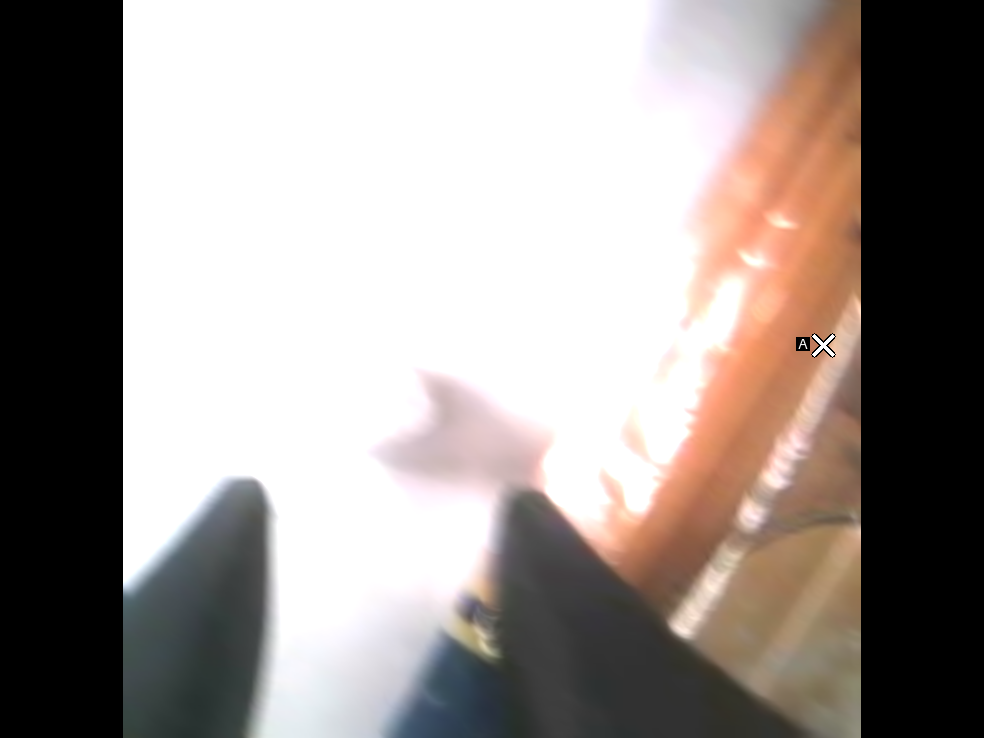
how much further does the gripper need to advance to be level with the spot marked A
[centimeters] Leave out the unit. 2.8
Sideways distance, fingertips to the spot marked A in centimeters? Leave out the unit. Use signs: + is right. 6.1
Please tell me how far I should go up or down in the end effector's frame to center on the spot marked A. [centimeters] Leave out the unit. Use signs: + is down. -2.1
